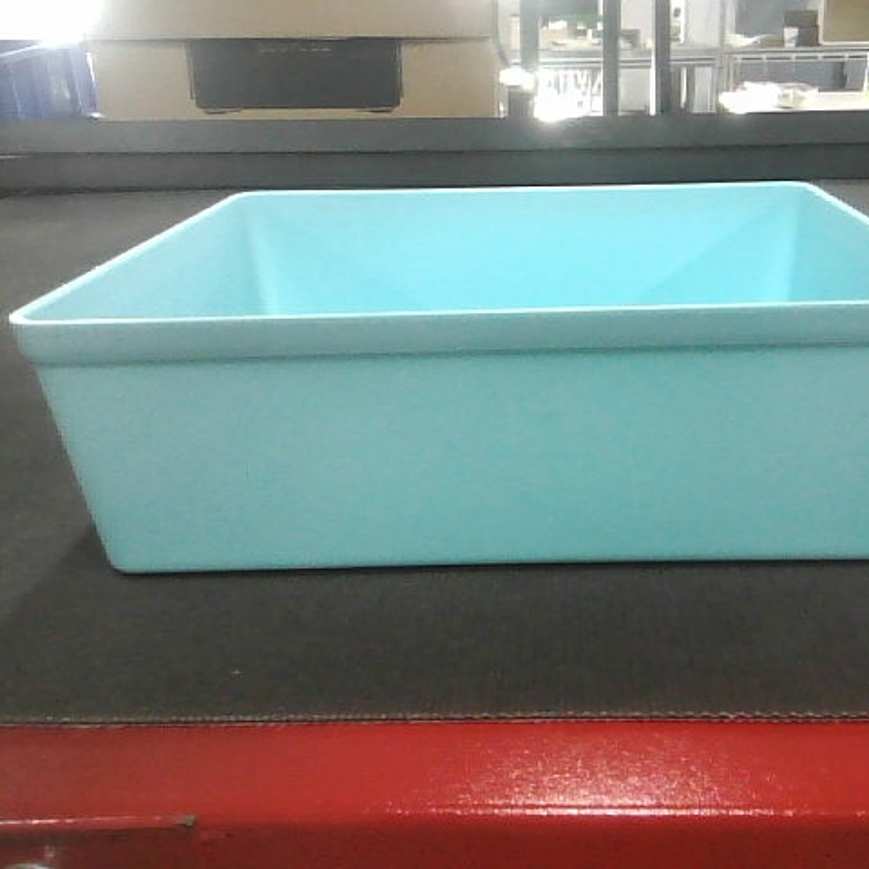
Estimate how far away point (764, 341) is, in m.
0.285
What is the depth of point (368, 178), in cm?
109.5
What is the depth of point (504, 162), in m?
1.073
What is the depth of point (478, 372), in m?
0.296
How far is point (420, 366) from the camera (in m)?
0.294
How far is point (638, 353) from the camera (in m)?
0.291
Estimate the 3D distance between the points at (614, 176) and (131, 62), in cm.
59.3
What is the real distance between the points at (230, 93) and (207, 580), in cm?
91.3
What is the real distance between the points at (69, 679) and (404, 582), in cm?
11.0
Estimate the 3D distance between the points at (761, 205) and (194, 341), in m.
0.332
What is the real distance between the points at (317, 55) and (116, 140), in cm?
26.8
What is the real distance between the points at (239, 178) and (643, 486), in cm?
94.7
